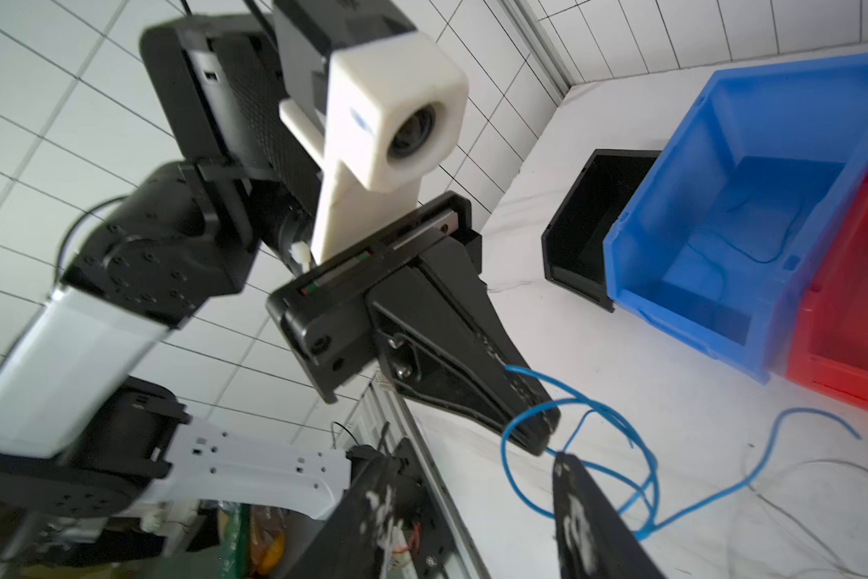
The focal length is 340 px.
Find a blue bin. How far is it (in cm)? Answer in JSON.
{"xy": [716, 243], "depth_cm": 38.8}
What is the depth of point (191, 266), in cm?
19.9
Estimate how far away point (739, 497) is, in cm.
28.8
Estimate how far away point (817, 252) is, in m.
0.25
